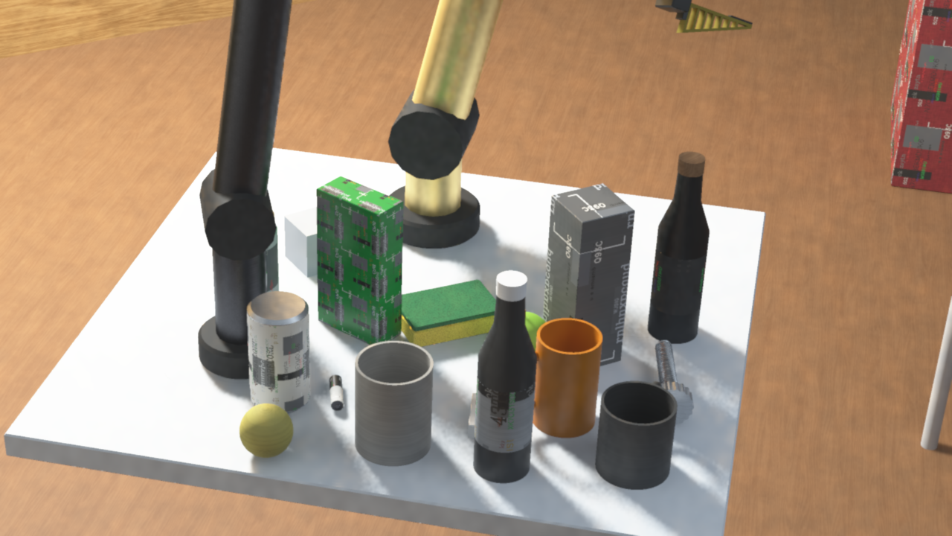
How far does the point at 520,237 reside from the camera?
222.5 centimetres

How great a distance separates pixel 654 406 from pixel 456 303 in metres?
0.317

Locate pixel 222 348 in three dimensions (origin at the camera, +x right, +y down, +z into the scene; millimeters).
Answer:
(-284, 89, 1918)

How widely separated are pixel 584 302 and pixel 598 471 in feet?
0.680

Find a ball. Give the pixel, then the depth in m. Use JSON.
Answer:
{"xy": [266, 430], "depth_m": 1.773}

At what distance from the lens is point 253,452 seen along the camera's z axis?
1.785 metres

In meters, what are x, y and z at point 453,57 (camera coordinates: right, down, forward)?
(-0.027, -0.253, 2.073)

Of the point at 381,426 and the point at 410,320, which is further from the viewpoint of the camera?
the point at 410,320

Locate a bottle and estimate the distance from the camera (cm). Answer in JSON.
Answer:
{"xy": [680, 257], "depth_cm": 196.2}

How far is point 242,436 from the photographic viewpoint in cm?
178.6

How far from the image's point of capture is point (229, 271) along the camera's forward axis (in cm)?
187.7

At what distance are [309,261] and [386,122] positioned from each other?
1.873m

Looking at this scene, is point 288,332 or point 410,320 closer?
point 288,332

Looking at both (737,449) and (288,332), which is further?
(737,449)

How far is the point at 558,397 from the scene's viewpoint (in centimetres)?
183.1

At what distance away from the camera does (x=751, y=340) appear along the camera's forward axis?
322.5 centimetres

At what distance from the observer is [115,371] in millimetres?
1933

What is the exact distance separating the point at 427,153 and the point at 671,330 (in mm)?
378

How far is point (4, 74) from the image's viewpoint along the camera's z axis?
409.8 centimetres
